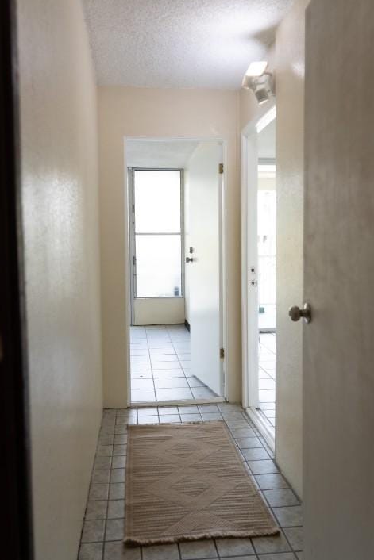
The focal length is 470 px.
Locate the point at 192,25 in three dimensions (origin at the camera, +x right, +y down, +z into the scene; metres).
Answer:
(0.03, -1.31, 2.40)

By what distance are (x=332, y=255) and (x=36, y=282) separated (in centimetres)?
76

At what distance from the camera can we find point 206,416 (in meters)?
3.30

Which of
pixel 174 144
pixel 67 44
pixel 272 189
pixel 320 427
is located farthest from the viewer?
pixel 272 189

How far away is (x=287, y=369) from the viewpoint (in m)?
2.42

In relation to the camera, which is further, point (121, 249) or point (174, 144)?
point (174, 144)

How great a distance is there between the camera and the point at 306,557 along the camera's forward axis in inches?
58.5

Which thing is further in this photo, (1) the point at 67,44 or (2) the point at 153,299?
(2) the point at 153,299

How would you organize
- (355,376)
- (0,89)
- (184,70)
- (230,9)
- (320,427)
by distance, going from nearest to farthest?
(0,89) < (355,376) < (320,427) < (230,9) < (184,70)

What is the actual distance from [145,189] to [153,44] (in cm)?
403

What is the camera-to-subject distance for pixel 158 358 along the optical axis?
15.9 feet

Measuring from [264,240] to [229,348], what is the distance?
3482 mm

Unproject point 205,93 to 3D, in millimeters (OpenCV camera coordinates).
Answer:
(134, -1370, 3414)

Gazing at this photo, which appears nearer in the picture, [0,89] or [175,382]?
[0,89]

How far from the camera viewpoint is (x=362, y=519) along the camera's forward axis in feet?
3.55

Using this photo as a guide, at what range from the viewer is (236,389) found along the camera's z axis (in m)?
3.55

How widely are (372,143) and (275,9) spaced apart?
1608mm

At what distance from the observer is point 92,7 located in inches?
86.7

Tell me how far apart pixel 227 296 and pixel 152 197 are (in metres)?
3.52

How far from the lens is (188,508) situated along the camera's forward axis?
2.16 m

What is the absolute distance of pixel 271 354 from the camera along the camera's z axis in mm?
5018

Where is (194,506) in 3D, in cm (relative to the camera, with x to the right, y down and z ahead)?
(4, 105, 218)

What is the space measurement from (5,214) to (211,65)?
2511mm
